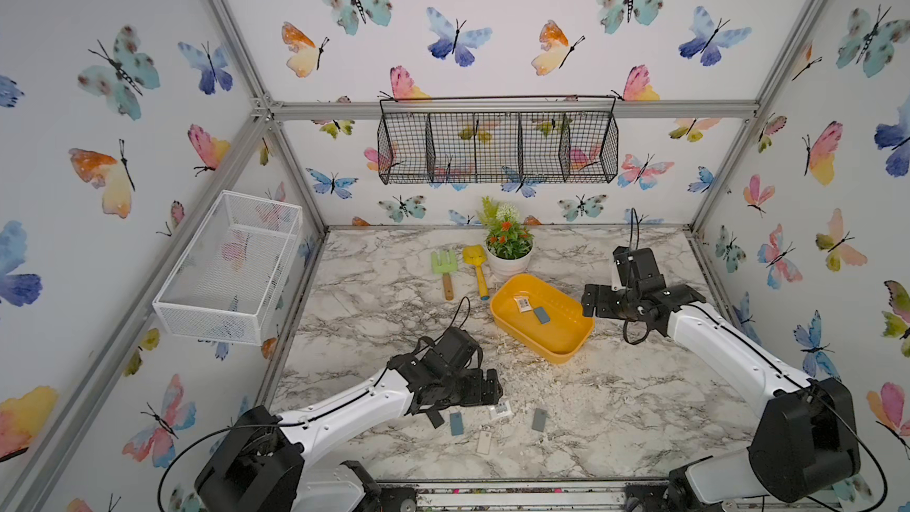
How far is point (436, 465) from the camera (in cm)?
81.0
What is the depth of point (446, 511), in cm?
76.4
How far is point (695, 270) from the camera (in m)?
1.137
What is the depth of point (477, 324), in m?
1.028
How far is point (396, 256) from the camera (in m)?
1.162
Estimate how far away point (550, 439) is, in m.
0.841
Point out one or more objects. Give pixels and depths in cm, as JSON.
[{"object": "yellow plastic storage box", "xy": [570, 324], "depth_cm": 100.2}, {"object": "grey eraser", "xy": [538, 423], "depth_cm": 86.1}, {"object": "white pot artificial plant", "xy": [509, 255], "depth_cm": 101.4}, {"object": "green garden fork wooden handle", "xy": [445, 264], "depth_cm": 114.6}, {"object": "yellow toy shovel", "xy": [476, 255], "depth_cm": 113.5}, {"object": "aluminium base rail", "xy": [449, 509], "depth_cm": 76.6}]
